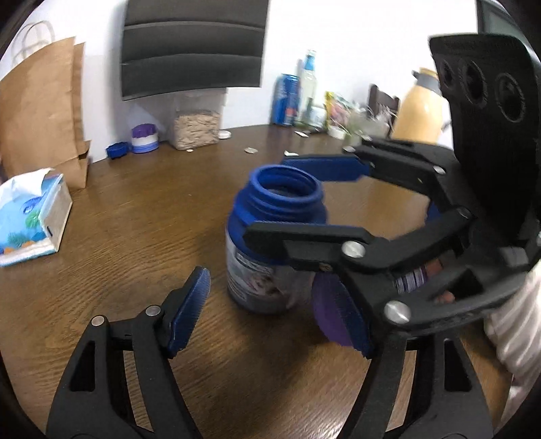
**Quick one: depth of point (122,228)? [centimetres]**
About 18.9 centimetres.

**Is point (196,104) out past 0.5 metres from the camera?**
No.

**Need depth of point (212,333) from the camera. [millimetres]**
About 128 millimetres.

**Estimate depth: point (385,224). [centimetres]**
About 26.4 centimetres.

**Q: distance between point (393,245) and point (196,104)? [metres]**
About 0.389 metres.

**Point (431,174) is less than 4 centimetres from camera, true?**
No.

